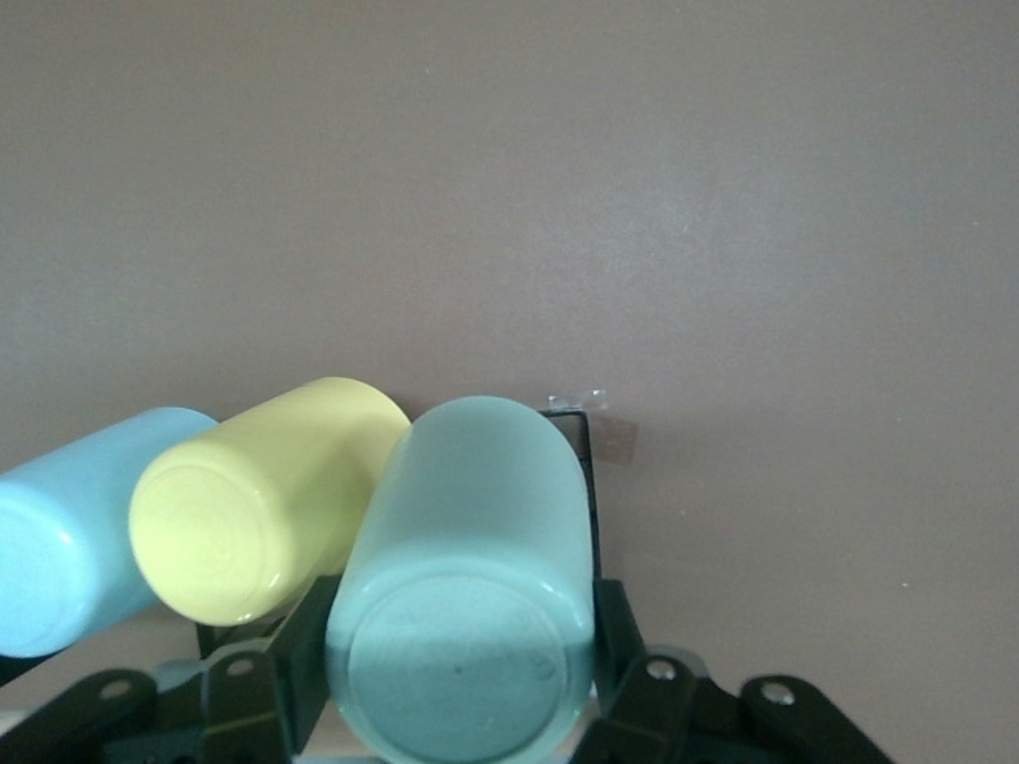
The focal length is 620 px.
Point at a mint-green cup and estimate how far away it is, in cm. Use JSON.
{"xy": [464, 611], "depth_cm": 11.8}
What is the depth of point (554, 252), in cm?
32.4
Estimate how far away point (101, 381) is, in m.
0.353
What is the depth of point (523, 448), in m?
0.172
